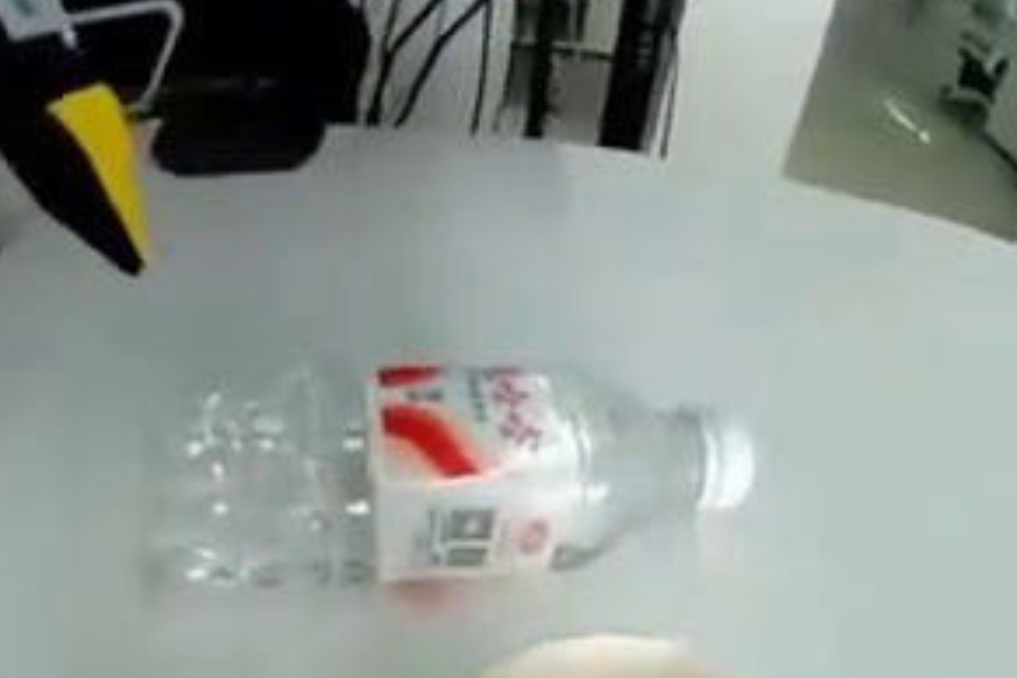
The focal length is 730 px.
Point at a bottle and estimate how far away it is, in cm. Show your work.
Pixel: (403, 477)
Opposite edges: (452, 368), (452, 578)
Apparent span = 578 − 368 = 210 px
True span ≈ 5.7 cm
Depth = focal length × true span ÷ apparent span = 730 × 5.7 ÷ 210 = 19.8 cm
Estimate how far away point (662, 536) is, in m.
0.235
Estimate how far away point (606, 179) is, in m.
0.395
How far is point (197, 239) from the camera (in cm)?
33.4
